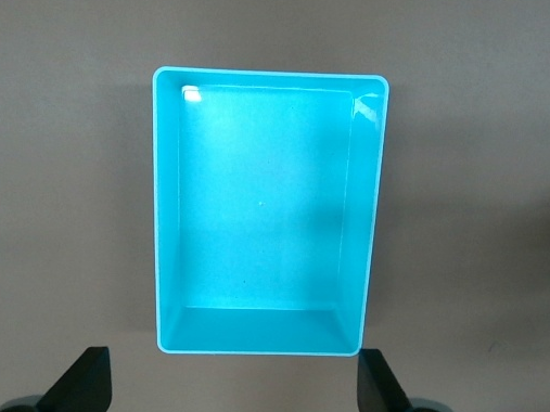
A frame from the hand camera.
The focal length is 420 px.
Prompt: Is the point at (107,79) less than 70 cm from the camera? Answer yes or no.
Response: Yes

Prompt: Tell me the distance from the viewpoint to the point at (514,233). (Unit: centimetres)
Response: It's 59.4 cm away.

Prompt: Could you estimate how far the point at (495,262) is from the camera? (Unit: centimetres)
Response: Close to 60.2 cm.

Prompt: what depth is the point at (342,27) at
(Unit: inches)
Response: Around 20.5 in.

